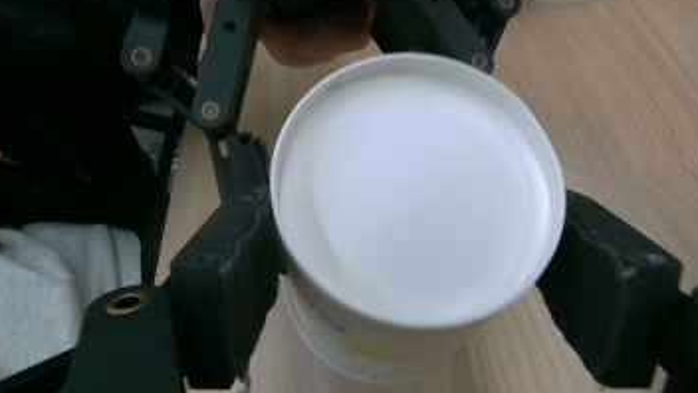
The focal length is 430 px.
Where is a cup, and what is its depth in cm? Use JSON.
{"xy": [417, 187], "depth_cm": 8.3}
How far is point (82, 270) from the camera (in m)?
0.304
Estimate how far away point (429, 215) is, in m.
0.081
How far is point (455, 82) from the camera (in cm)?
9.0
